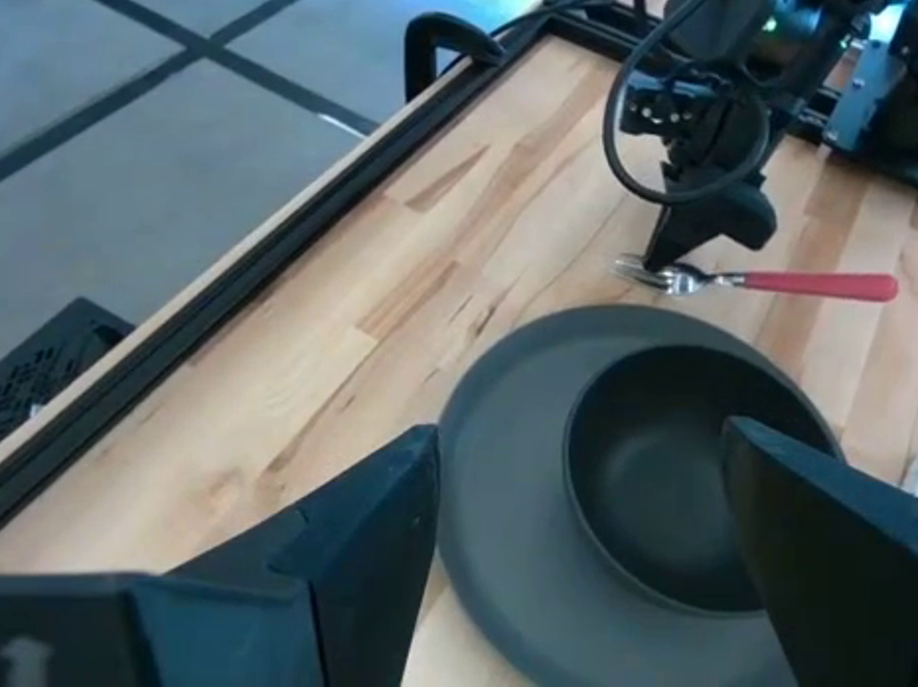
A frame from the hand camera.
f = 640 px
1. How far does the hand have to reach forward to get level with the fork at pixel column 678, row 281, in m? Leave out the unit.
0.389
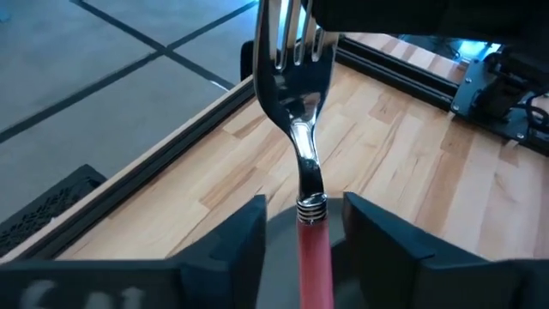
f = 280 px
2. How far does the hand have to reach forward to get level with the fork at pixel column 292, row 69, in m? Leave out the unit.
0.023
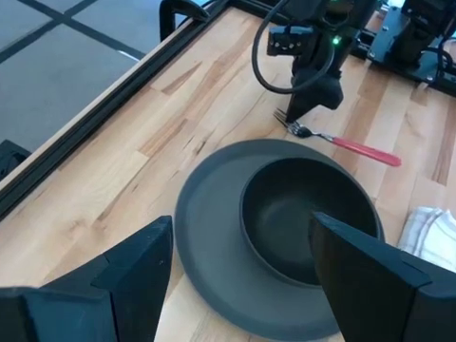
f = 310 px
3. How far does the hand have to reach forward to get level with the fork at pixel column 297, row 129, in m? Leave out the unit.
0.387
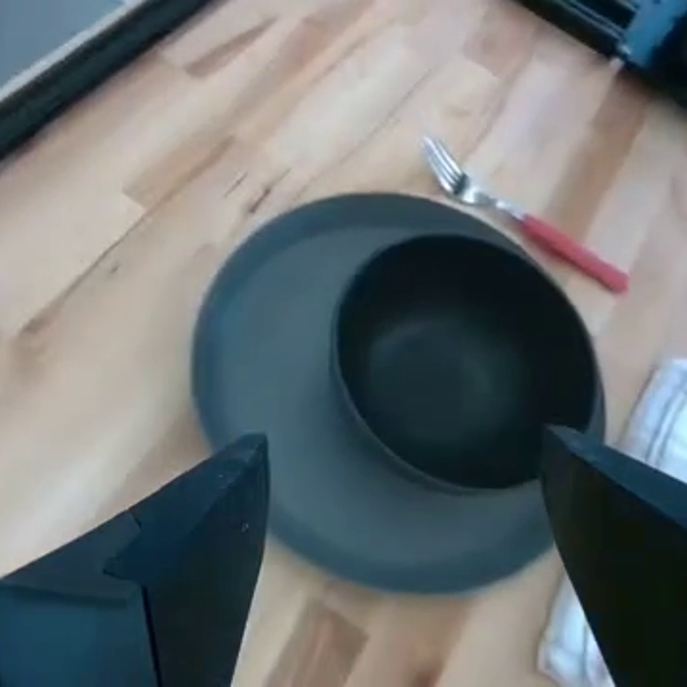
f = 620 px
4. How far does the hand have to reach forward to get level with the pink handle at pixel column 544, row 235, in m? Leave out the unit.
0.380
